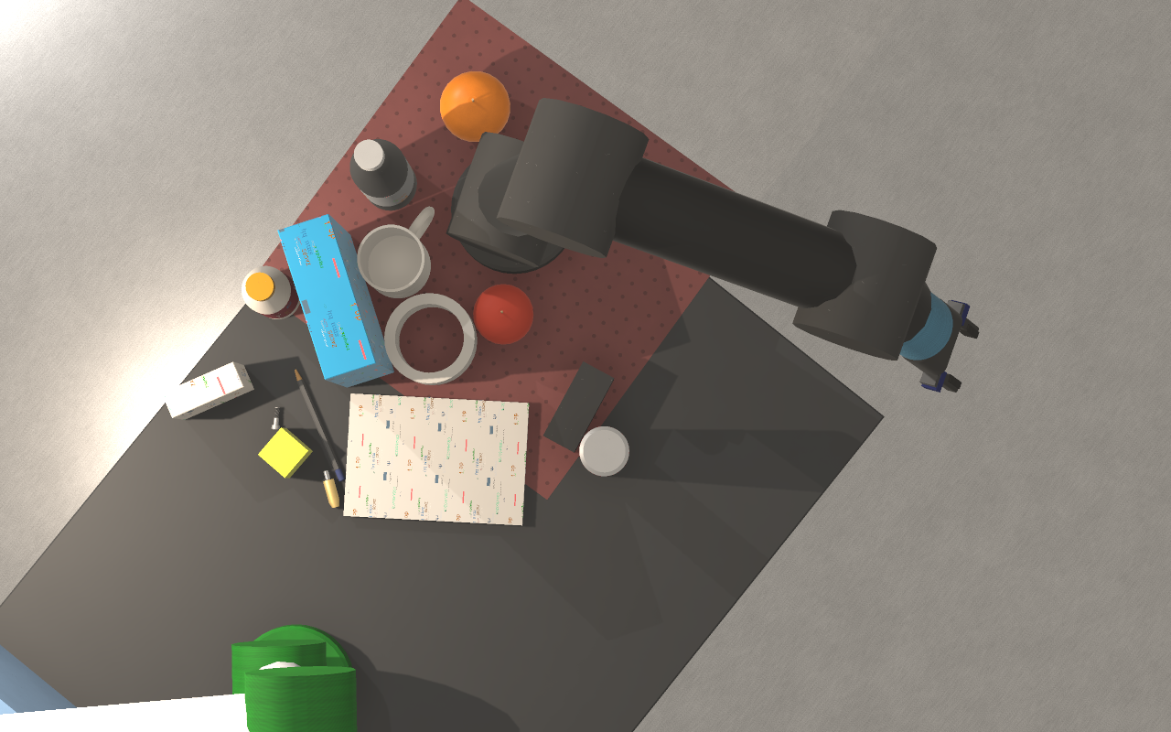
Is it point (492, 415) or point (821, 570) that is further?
point (821, 570)

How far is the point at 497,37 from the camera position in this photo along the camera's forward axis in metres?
2.481

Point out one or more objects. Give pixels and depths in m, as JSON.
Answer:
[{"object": "bottle", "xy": [270, 293], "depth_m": 2.335}]

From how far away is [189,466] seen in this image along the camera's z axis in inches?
96.84

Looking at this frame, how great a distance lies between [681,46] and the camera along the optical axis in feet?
11.184

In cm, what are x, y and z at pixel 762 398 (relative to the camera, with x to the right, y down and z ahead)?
(19.8, 3.6, 245.8)

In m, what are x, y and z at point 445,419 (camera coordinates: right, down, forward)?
(-0.157, 0.060, 2.449)

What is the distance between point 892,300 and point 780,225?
130mm

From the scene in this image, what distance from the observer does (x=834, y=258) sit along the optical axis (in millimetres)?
2051

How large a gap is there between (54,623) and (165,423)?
10.03 inches

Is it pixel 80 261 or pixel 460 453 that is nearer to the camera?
pixel 460 453

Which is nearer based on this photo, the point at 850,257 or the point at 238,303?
the point at 850,257

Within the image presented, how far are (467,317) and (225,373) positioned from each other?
0.271 metres

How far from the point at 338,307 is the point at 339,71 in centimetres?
121.8

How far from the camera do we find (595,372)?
95.16 inches

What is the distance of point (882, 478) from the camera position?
3372 millimetres

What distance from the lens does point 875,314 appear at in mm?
2056

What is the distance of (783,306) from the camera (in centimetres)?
338.7
